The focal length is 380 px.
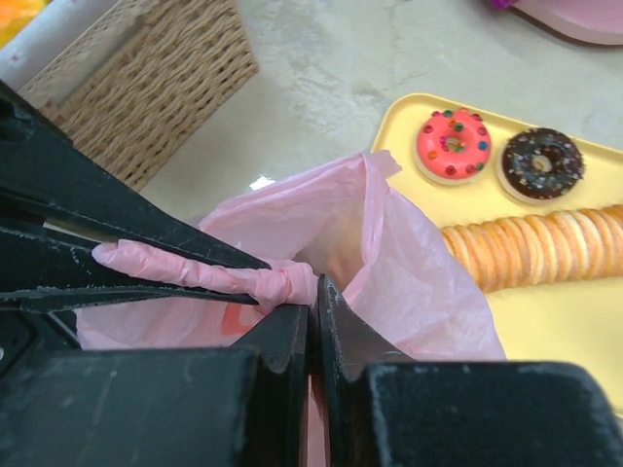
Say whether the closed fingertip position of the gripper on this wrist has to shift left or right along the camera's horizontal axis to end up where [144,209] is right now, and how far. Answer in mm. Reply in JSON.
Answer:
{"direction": "left", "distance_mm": 43}

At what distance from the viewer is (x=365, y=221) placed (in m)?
0.178

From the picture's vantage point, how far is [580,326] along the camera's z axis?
0.321m

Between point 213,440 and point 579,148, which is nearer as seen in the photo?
point 213,440

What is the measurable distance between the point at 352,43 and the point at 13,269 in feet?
1.316

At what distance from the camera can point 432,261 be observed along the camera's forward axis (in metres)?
0.194

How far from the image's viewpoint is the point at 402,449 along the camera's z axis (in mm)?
29

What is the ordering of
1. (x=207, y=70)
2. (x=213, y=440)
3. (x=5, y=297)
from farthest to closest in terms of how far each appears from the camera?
(x=207, y=70), (x=5, y=297), (x=213, y=440)

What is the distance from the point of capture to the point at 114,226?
9.0cm

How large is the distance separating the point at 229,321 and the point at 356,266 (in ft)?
0.213

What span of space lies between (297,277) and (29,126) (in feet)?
0.242

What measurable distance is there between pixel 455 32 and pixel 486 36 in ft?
0.104

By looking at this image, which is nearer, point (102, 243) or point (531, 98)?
point (102, 243)

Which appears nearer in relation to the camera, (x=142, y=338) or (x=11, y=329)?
(x=142, y=338)

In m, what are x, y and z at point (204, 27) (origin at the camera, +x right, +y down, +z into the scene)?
(-0.095, -0.175, 0.314)

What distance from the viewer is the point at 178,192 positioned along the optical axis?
38.4cm

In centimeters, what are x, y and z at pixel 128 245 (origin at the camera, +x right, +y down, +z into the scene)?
(-4.6, 0.2, 9.1)

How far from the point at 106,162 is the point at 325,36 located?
0.256 m

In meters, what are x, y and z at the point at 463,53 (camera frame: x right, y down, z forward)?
(0.148, -0.190, 0.388)

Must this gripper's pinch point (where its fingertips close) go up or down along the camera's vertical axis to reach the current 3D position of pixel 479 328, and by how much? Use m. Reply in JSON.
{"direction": "down", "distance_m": 0.028}

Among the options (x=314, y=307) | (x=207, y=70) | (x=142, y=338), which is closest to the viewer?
(x=314, y=307)

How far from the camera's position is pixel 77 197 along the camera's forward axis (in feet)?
0.280

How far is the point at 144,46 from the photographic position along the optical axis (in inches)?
11.12

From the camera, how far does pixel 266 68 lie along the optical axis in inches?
15.96

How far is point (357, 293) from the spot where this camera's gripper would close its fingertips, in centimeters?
2.9

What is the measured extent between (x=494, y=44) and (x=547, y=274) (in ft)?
0.791

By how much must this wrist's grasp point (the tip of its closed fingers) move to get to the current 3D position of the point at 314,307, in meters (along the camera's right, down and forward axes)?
(0.000, 0.003, -0.034)
